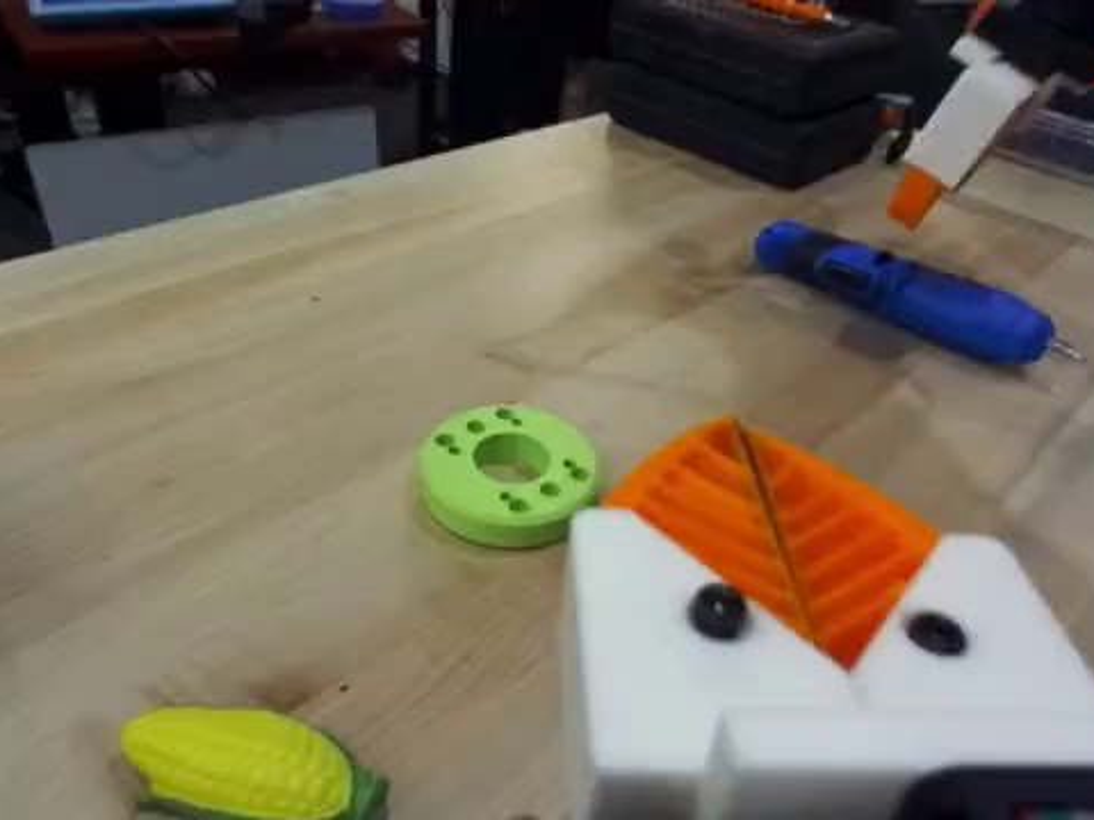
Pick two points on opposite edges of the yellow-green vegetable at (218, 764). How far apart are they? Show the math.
Physical size ≈ 7.4 cm
Edges: (133, 764), (354, 764)
Size in pixels = 354 − 133 = 221 px
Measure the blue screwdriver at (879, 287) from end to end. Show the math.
Physical size ≈ 23.9 cm
Edges: (754, 246), (1081, 355)
Size in pixels = √((1081 − 754)² + (355 − 246)²) = 345 px
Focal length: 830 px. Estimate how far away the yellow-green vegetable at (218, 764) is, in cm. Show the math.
Distance from the camera = focal length × physical size / size in pixels = 830 × 7.4 / 221 = 27.8 cm
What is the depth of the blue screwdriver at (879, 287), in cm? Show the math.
Distance from the camera = focal length × physical size / size in pixels = 830 × 23.9 / 345 = 57.5 cm
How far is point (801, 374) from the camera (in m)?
0.530
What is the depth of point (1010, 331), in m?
0.529
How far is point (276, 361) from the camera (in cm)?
48.9
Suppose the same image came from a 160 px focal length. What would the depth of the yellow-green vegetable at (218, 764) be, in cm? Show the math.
Distance from the camera = focal length × physical size / size in pixels = 160 × 7.4 / 221 = 5.4 cm
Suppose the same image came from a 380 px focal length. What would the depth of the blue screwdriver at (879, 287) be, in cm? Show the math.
Distance from the camera = focal length × physical size / size in pixels = 380 × 23.9 / 345 = 26.3 cm
